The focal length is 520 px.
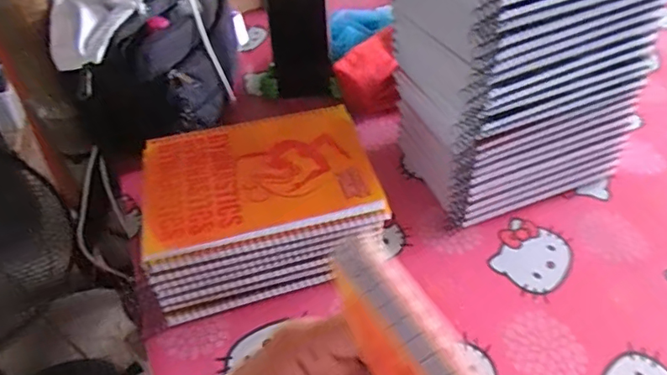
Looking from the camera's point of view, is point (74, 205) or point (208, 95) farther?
point (74, 205)

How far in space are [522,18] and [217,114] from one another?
1.262 feet

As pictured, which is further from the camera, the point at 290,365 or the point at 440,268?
the point at 440,268

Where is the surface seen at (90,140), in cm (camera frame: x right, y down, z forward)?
(-28.0, -5.5, 61.6)

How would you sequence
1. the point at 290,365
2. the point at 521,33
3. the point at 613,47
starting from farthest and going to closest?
the point at 613,47
the point at 521,33
the point at 290,365

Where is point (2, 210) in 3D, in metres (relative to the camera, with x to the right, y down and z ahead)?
(-0.919, 0.064, 1.508)

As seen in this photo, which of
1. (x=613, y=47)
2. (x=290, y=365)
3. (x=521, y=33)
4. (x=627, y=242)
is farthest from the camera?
(x=627, y=242)

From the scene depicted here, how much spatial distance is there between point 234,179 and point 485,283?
0.25 m

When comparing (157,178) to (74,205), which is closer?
(157,178)

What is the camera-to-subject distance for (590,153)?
51.8cm

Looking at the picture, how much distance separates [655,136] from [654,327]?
0.28 metres

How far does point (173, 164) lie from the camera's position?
0.50 m

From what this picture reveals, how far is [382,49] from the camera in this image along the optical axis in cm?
67.9

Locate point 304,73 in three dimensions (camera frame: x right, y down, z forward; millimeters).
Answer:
(-38, -154, 693)

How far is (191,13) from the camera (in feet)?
1.95

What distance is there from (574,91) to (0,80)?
67.41 inches

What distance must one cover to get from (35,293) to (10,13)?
1.20 m

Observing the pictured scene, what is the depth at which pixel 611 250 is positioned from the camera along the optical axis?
1.609 ft

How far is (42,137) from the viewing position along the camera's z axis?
25.52 inches

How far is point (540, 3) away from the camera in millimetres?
367

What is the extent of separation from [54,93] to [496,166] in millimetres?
535

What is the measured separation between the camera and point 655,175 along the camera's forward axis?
55.8cm

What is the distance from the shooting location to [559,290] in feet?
1.52
